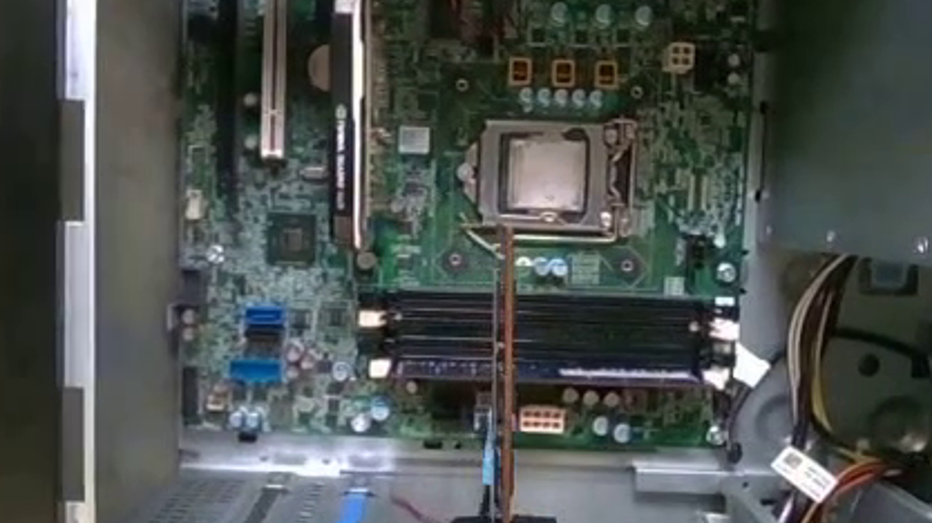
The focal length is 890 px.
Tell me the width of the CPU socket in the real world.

About 0.046 m.

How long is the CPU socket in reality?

About 0.073 m.

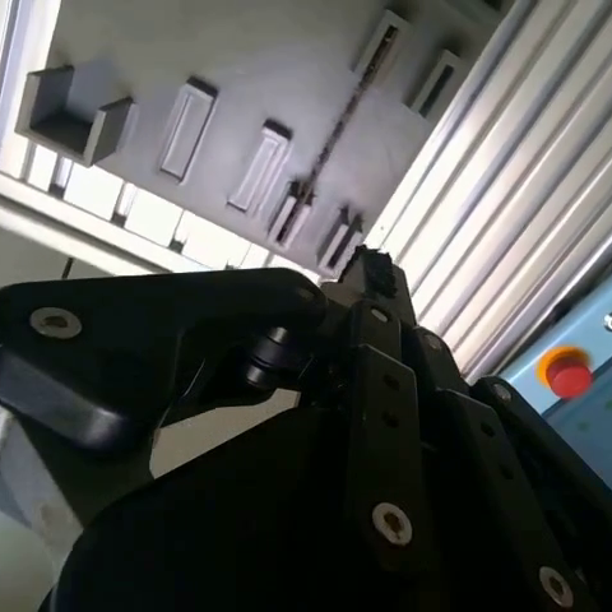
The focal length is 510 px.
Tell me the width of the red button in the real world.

About 0.028 m.

